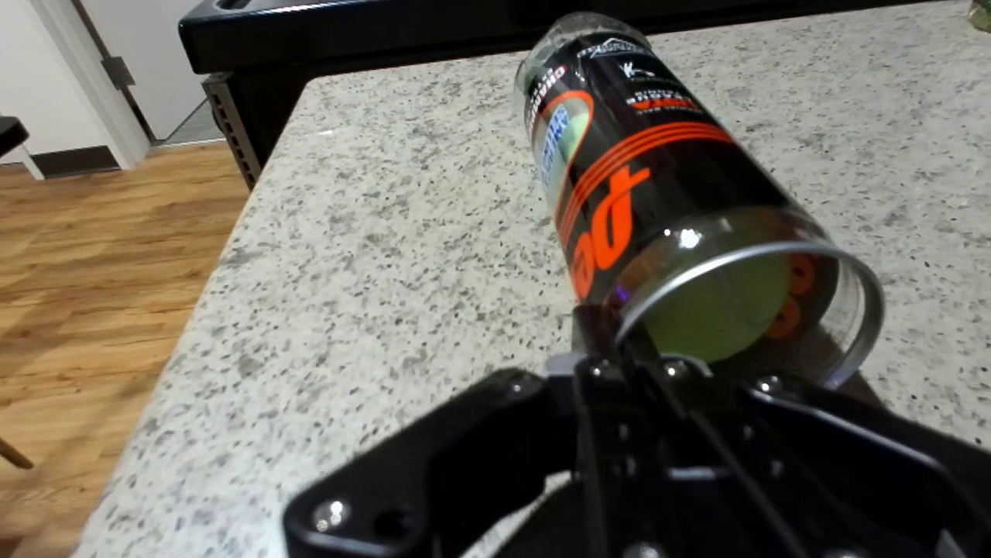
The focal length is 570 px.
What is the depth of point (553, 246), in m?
0.27
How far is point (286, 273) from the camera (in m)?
0.27
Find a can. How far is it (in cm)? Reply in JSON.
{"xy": [697, 249], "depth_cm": 14.6}
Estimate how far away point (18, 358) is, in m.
1.50
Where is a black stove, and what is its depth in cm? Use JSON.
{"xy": [266, 43], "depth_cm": 46.4}
